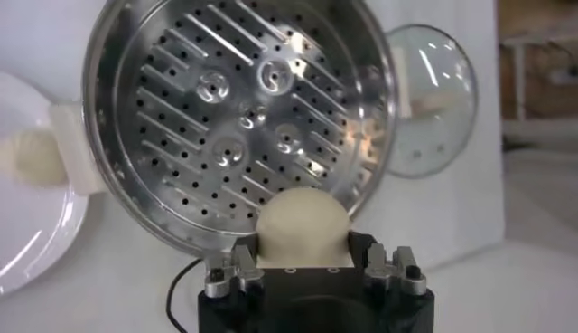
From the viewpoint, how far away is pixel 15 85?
377 mm

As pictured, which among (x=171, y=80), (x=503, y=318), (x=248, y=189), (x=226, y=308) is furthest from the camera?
(x=503, y=318)

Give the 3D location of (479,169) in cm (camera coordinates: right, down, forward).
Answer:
(40.7, -0.5, 64.0)

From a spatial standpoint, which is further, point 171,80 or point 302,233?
point 171,80

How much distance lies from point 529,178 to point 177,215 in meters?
1.227

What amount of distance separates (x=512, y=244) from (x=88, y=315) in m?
0.854

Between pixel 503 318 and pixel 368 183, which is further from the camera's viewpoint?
pixel 503 318

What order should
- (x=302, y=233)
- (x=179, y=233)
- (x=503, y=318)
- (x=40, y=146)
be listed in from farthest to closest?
(x=503, y=318), (x=40, y=146), (x=179, y=233), (x=302, y=233)

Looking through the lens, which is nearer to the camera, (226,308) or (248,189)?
(226,308)

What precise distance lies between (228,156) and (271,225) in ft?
0.453

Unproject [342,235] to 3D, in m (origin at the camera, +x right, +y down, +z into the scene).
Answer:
(0.040, 0.050, 0.234)

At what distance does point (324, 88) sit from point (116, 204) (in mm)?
354

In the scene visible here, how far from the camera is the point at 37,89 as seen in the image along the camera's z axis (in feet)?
1.325

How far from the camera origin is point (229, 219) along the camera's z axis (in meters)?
0.349

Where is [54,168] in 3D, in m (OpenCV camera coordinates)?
(-0.326, -0.004, 0.406)

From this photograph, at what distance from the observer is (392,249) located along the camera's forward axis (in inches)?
23.72

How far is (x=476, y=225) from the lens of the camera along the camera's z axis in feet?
2.164

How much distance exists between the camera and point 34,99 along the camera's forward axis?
38.4cm

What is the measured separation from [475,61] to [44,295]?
33.98 inches

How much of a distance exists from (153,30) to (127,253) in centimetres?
33.8

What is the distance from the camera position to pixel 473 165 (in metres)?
0.634

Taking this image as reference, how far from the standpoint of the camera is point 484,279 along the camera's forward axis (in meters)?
0.576

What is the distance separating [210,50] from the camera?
31.9cm
